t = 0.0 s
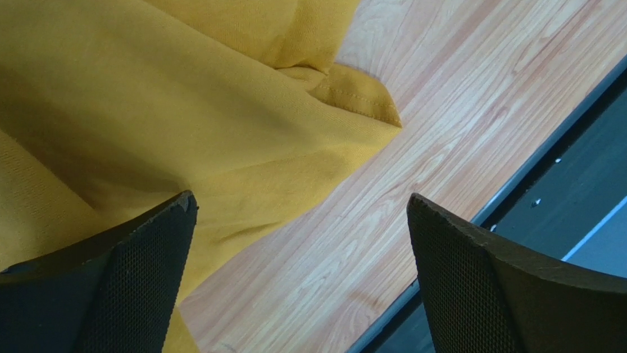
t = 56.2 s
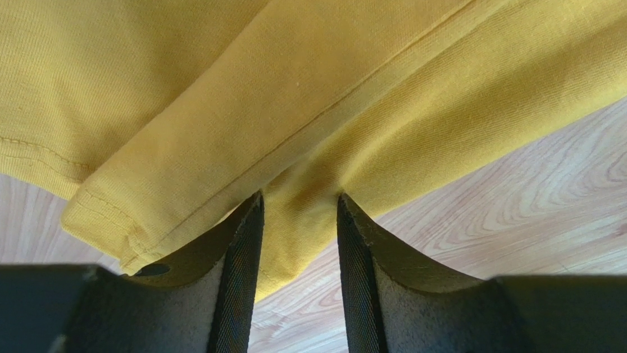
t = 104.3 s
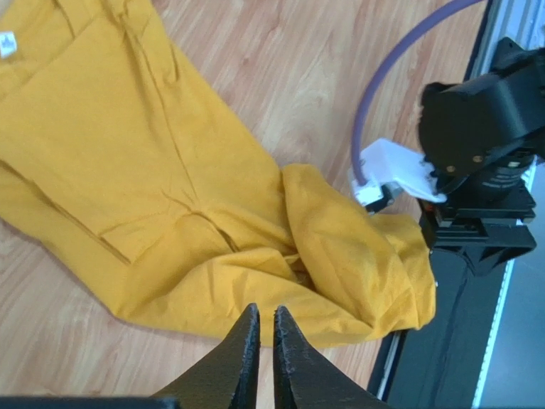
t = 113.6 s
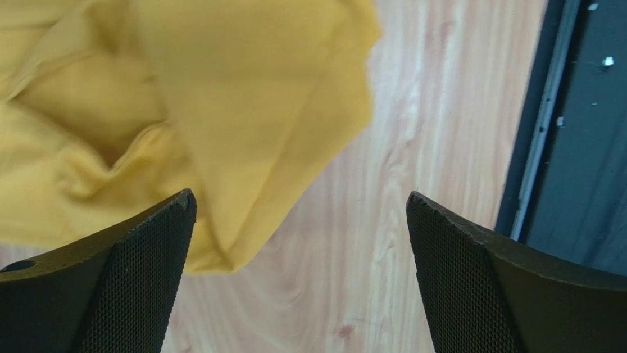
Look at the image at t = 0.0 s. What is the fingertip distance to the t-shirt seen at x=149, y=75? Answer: 3.0 inches
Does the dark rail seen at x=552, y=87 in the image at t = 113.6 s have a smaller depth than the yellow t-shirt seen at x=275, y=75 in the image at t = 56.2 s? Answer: no
